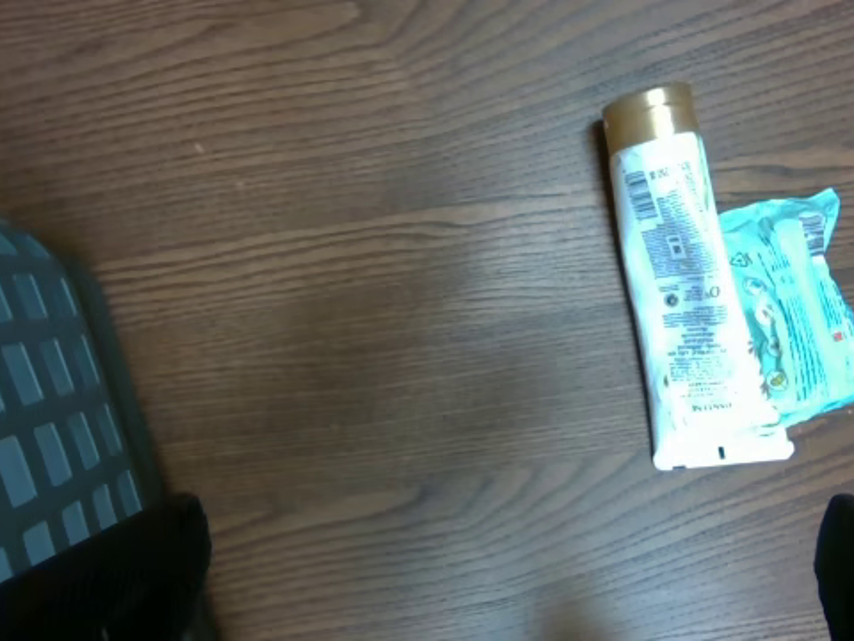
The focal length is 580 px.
Query: Should the gripper go up or down in the onboard camera view so it's aimed squarely at the gold cap?
Result: Up, as the camera sees it.
Query: Report the depth value at the teal packet. I need it in centimeters. A rough figure will do.
Result: The depth is 32 centimetres.
Query: find the forward offset of the gold cap from the fingertips along the approach axis
I need it in centimeters. A rough figure will do.
Result: Still 24 centimetres.
